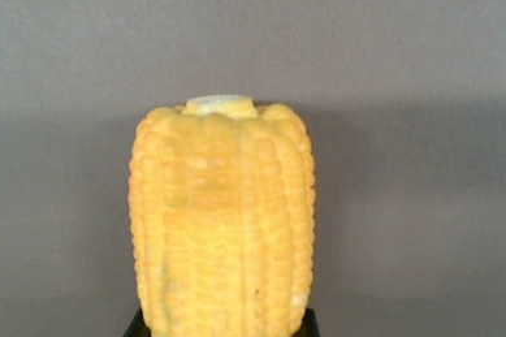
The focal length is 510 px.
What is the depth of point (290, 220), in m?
0.13
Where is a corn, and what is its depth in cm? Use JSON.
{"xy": [223, 165], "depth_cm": 12.0}
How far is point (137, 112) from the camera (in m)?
0.17
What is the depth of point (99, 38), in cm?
16.1
